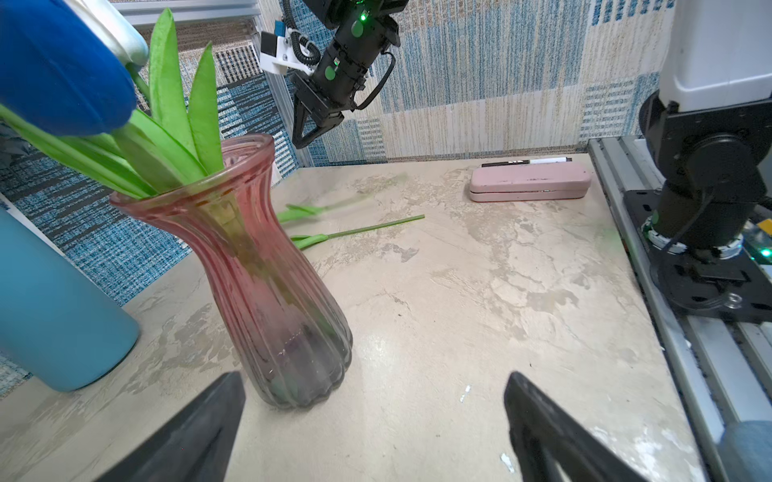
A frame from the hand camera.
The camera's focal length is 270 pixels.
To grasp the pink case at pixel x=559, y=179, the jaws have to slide right.
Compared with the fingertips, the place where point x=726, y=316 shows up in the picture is higher.
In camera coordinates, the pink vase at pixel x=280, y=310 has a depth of 208 millimetres.
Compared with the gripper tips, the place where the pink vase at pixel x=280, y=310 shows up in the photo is higher.
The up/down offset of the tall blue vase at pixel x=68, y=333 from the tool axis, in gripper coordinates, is 153 millimetres down.
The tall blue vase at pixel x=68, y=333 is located 421 millimetres from the end effector's fingertips.
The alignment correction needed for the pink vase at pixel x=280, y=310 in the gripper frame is 68 millimetres left and 55 millimetres down.
